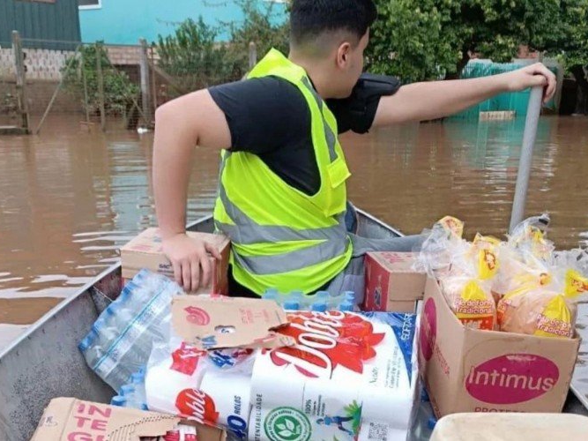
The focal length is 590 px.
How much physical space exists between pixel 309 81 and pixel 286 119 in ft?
0.81

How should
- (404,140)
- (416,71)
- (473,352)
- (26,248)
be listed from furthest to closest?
(416,71), (404,140), (26,248), (473,352)

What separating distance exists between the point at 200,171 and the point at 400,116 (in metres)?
6.09

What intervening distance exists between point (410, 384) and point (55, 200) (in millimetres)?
5900

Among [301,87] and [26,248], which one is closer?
[301,87]

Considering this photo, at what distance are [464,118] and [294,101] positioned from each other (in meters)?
18.0

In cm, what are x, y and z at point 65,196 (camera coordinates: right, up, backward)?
(-255, 27, -665)

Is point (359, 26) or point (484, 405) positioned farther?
point (359, 26)

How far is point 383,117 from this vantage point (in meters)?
2.50

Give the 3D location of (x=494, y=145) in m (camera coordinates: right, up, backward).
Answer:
(4.01, 1.51, -11.61)

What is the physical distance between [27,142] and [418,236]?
400 inches

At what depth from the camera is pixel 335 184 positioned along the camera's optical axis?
76.9 inches

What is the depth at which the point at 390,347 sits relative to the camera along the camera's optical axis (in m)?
1.43

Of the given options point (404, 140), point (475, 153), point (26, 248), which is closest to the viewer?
point (26, 248)

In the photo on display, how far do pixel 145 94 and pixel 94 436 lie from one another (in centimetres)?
1179

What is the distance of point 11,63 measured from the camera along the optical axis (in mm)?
14158

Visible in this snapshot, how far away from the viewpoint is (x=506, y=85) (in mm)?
2208

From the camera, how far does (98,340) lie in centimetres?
186

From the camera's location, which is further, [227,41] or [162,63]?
[227,41]

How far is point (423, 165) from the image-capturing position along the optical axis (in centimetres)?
907

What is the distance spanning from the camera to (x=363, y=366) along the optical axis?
52.2 inches

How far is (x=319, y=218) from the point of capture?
2.00 meters

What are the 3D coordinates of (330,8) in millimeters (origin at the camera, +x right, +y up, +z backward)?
(119, 696, -1920)
